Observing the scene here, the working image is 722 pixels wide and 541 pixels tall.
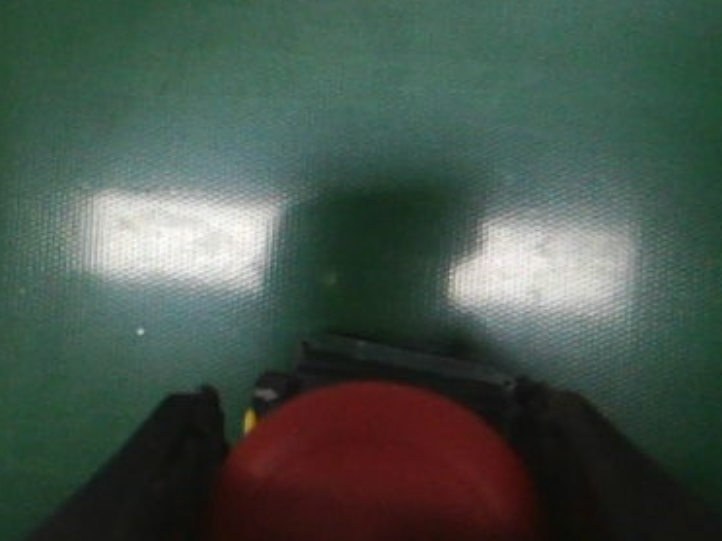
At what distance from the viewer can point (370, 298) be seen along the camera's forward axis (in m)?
0.18

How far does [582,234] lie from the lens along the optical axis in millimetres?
174

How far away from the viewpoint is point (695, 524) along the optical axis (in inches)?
3.42

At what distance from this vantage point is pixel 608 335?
0.17 m

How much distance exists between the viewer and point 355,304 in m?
0.18

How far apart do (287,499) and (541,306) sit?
82 mm

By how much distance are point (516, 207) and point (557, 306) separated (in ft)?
0.06

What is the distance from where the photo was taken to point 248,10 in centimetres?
17.4

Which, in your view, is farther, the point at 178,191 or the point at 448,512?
the point at 178,191

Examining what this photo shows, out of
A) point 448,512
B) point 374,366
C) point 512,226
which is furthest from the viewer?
point 512,226

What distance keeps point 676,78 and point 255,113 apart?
77 millimetres

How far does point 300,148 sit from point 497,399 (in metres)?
0.06

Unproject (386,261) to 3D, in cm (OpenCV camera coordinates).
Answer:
(0.5, -0.2, 17.5)

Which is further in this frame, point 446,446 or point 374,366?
point 374,366

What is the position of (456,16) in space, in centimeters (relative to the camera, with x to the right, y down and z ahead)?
(1.7, -4.6, 17.3)

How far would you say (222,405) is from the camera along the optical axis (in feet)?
0.58

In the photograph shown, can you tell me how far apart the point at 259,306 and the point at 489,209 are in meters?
0.05

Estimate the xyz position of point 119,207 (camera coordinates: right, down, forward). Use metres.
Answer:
(-0.045, -0.012, 0.177)

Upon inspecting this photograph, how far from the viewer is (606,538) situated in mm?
91

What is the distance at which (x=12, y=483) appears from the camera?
17.9cm

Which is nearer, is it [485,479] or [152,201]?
[485,479]

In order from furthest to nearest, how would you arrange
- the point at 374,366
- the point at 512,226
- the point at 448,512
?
1. the point at 512,226
2. the point at 374,366
3. the point at 448,512
